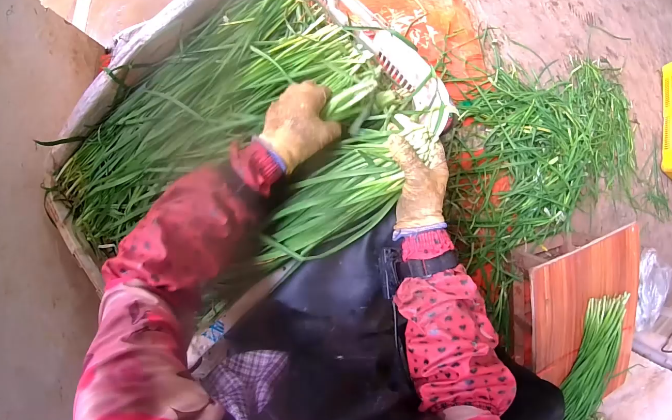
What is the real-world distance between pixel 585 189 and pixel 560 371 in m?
0.63

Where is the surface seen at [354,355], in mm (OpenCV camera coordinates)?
(21, 206, 416)

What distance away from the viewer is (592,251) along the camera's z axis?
1.754 ft

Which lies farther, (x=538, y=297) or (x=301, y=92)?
(x=538, y=297)

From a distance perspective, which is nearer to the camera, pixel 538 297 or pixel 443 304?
pixel 443 304

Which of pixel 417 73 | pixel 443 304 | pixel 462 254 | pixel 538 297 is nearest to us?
pixel 443 304

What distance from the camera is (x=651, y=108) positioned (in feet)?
2.76

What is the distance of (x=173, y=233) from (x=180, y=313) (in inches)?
3.24

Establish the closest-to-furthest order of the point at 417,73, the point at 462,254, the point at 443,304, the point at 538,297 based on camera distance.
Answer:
the point at 443,304 < the point at 417,73 < the point at 538,297 < the point at 462,254

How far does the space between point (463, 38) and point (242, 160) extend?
79.6 centimetres

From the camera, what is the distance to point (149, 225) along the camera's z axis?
28.8 cm

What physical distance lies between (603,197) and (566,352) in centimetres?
66.3

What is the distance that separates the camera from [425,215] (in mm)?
346

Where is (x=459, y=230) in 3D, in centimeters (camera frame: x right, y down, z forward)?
(32.2, 5.7, 78.5)

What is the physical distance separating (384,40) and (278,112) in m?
0.22

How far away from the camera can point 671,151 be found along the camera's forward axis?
78.3 cm

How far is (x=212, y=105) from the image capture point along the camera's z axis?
442mm

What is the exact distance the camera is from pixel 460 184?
78.9 centimetres

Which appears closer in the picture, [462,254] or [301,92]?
[301,92]

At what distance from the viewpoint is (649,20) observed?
0.83 m

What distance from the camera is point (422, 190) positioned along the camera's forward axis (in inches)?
13.51

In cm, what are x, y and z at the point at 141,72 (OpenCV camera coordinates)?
(-36.3, -23.6, 45.6)

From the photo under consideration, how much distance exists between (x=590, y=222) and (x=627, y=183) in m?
0.29
